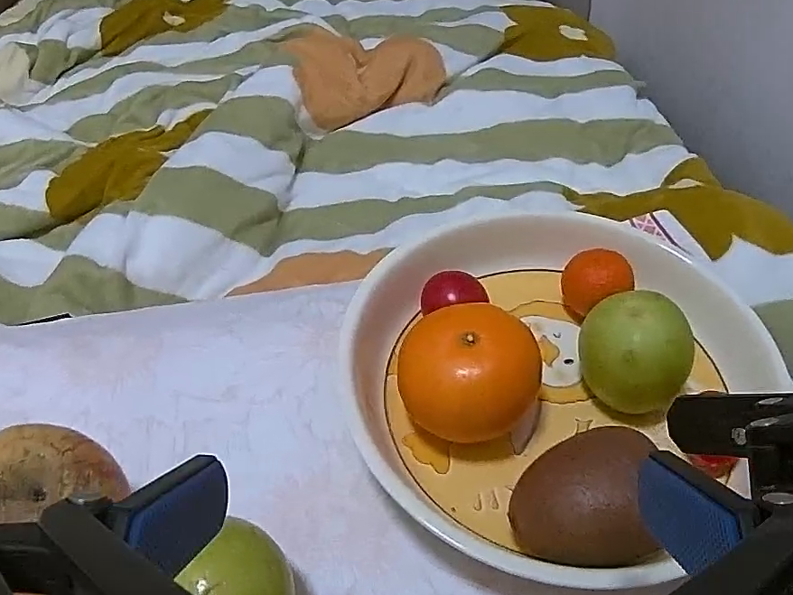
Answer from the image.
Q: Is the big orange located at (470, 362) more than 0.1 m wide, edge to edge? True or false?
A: False
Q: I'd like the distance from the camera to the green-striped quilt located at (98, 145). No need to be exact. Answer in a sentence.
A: It's about 0.73 m away.
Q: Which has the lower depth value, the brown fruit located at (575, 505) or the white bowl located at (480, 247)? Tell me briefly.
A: The brown fruit, by the look of it.
